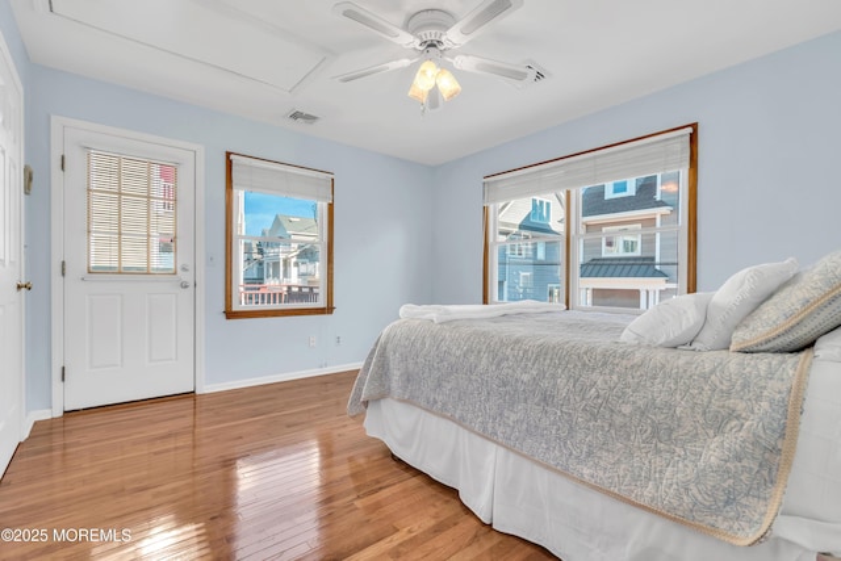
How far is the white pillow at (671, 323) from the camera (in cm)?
126.6
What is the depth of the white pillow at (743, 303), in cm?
117.8
